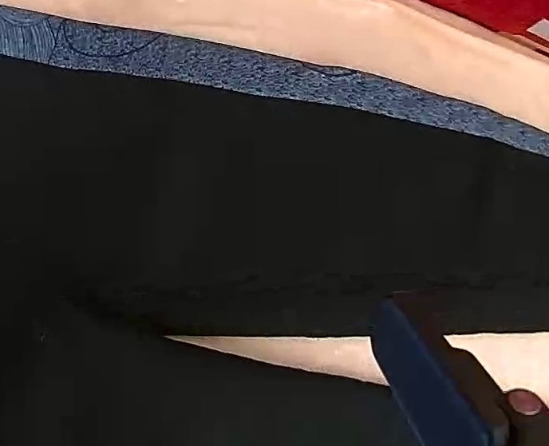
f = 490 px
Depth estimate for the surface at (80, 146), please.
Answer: I'd say 306 millimeters.
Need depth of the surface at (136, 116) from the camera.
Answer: Close to 315 millimeters.
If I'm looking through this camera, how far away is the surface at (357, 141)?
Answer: It's about 332 millimeters away.
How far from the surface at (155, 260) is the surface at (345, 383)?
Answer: They're about 146 millimeters apart.
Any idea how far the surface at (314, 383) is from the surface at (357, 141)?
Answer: Best guess: 161 millimeters.
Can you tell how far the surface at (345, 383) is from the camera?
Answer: Approximately 305 millimeters.
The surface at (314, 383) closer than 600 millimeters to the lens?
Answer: Yep
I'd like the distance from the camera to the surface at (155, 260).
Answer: About 300 millimeters from the camera.
